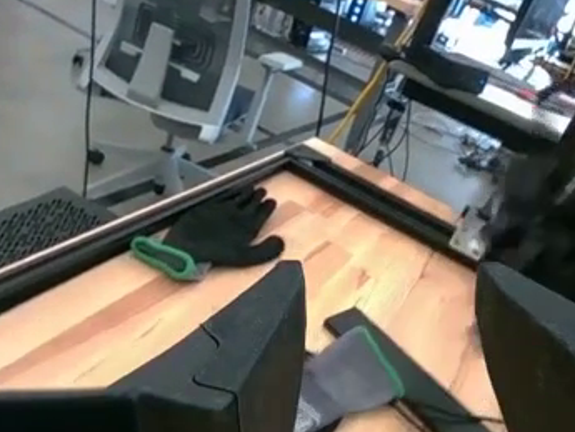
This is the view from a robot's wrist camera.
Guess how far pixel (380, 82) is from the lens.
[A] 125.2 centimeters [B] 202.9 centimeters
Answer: [A] 125.2 centimeters
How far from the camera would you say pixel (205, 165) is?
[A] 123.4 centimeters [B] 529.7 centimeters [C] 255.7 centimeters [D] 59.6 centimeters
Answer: [C] 255.7 centimeters
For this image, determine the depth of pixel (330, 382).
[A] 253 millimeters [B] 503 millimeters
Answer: [B] 503 millimeters
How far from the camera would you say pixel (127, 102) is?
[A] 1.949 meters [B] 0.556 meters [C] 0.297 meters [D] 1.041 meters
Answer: [A] 1.949 meters
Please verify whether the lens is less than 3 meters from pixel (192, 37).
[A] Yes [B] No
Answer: [A] Yes
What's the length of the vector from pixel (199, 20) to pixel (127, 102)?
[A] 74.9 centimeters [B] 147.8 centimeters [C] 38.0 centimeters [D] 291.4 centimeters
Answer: [C] 38.0 centimeters
